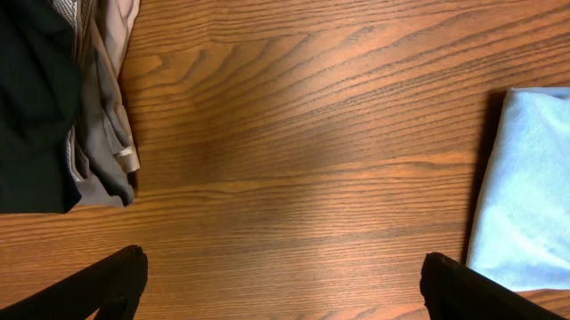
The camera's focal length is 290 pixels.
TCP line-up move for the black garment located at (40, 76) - Left: 129 mm; up: 46 mm
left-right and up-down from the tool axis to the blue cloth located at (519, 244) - Right: 235 mm; down: 130 mm
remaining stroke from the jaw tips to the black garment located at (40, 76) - 84 mm
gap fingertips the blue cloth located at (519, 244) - 309 mm
